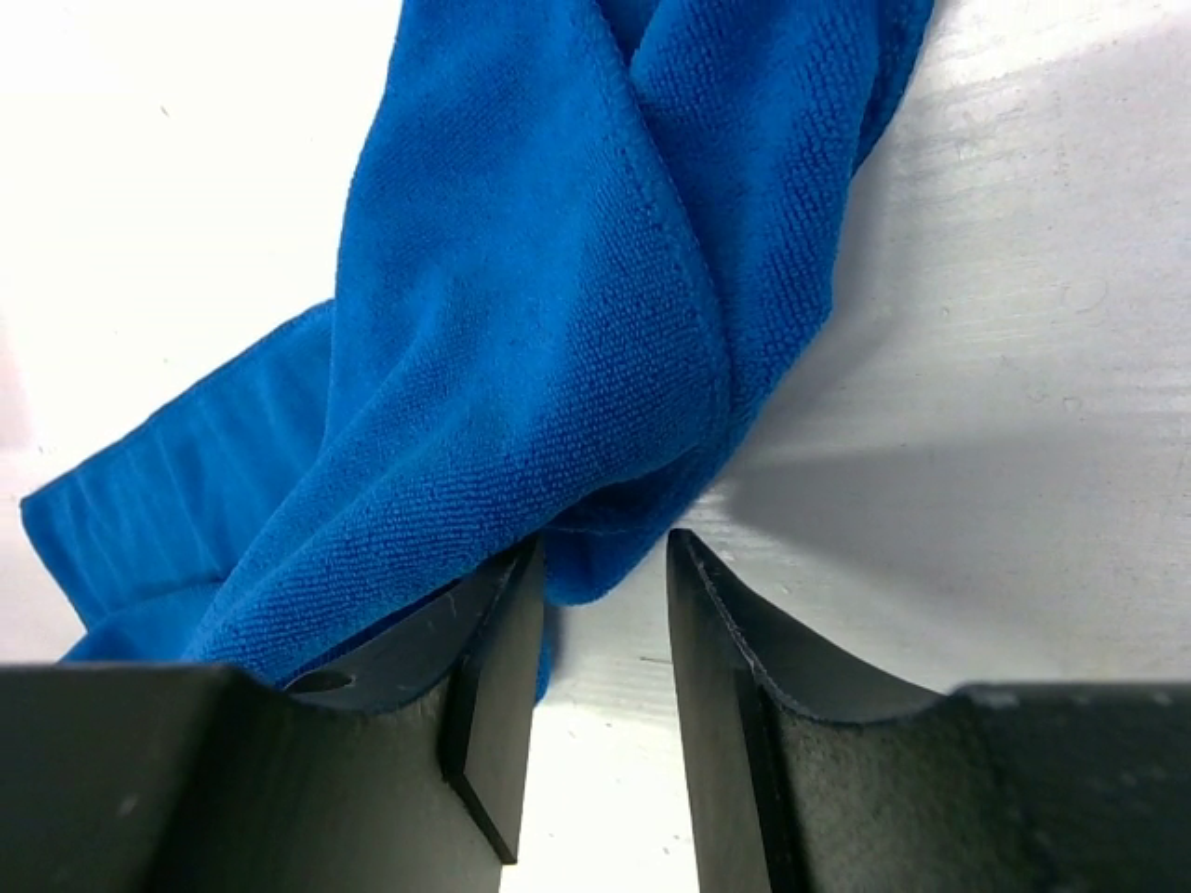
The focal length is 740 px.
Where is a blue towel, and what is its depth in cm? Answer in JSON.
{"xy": [592, 218], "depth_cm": 11.9}
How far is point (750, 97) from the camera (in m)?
0.114
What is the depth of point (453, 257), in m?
0.147
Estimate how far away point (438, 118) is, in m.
0.144
